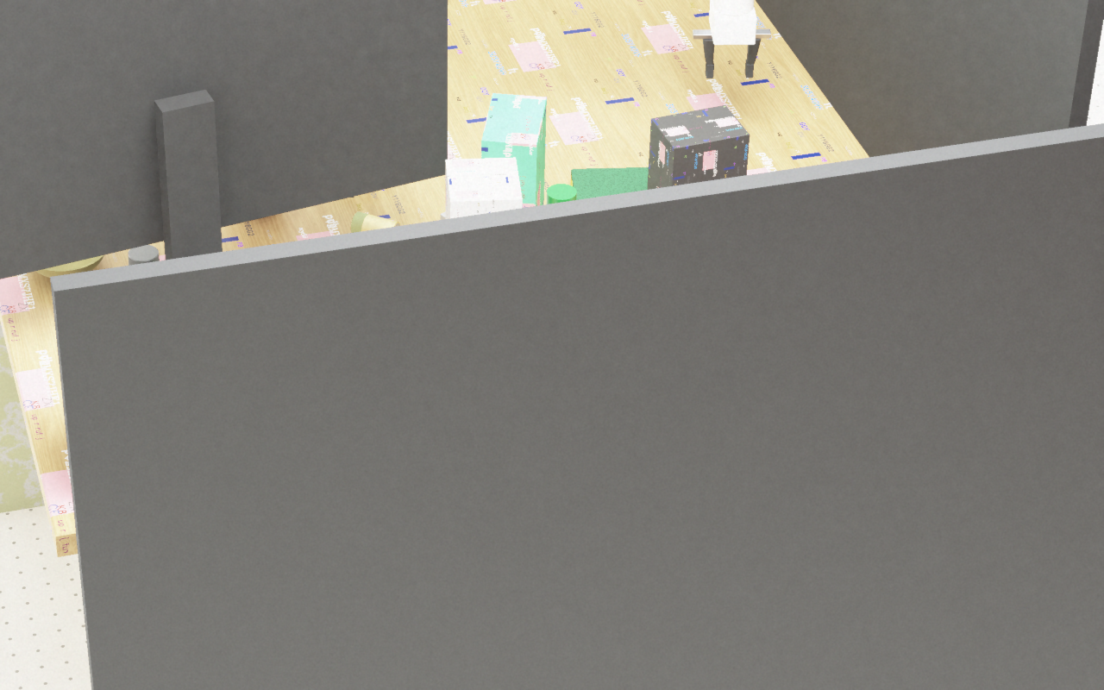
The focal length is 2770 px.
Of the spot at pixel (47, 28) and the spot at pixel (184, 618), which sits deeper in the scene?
the spot at pixel (47, 28)

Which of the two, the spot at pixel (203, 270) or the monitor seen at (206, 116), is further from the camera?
the monitor seen at (206, 116)

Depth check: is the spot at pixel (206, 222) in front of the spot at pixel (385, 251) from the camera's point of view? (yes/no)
no

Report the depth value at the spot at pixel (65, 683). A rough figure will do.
3.6 m

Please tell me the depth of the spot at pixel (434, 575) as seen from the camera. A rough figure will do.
2.4 m

